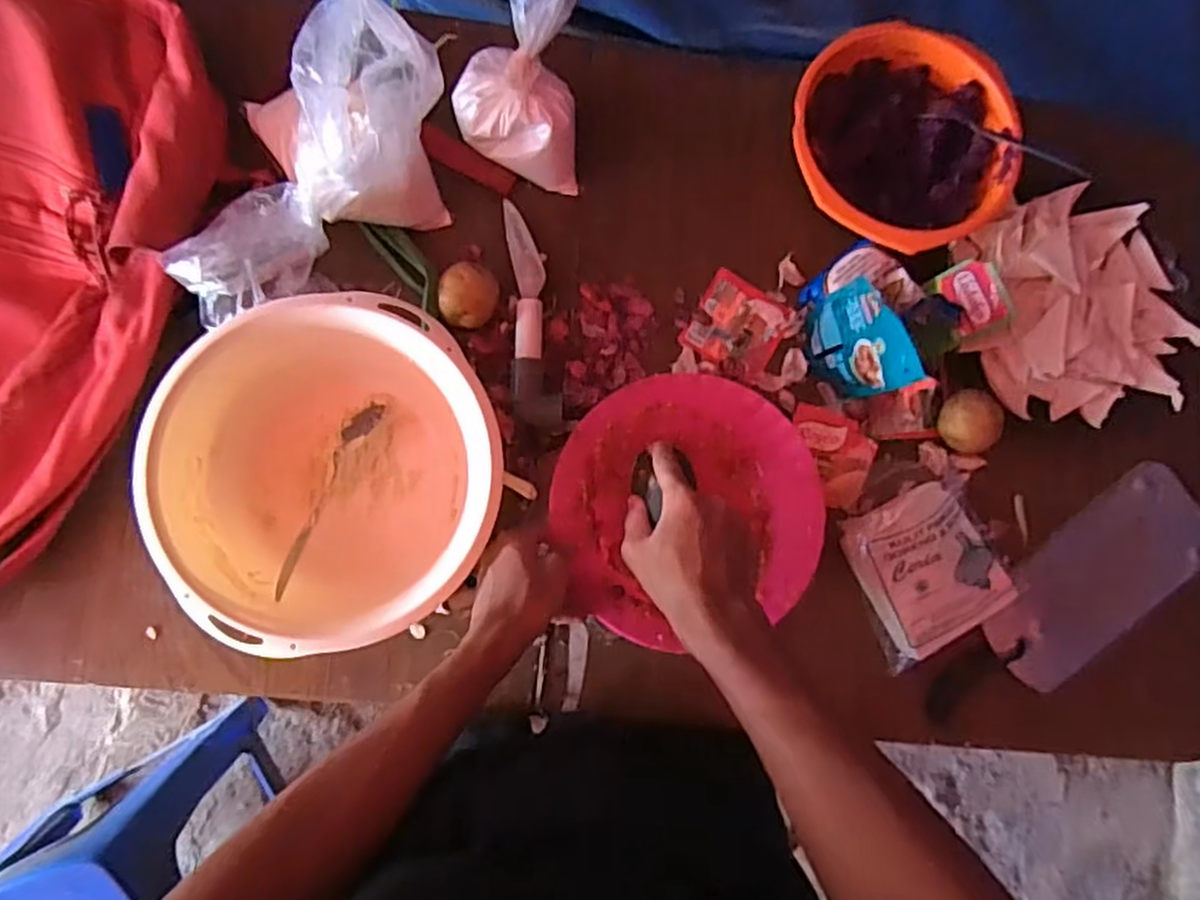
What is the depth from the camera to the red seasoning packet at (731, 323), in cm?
65.4
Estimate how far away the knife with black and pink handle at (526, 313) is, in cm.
61.9
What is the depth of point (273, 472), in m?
0.512
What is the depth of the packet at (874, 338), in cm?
60.2
